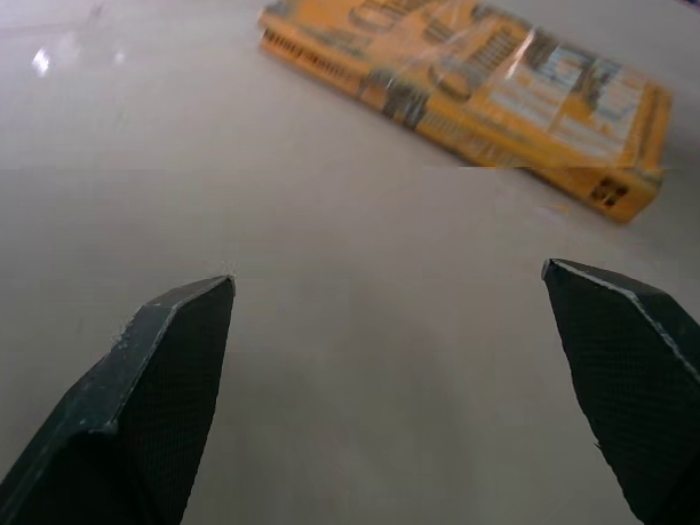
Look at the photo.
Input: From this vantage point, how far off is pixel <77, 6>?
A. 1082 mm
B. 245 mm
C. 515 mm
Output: B.
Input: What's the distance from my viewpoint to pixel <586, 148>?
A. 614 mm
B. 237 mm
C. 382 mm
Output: B.
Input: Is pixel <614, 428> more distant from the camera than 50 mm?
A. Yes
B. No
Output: A.
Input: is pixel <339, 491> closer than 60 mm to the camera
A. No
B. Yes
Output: A.
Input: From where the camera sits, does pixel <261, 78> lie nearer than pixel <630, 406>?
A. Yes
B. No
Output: B.
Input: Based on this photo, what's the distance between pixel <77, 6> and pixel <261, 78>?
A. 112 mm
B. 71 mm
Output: A.
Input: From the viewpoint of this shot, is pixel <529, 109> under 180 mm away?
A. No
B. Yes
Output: A.
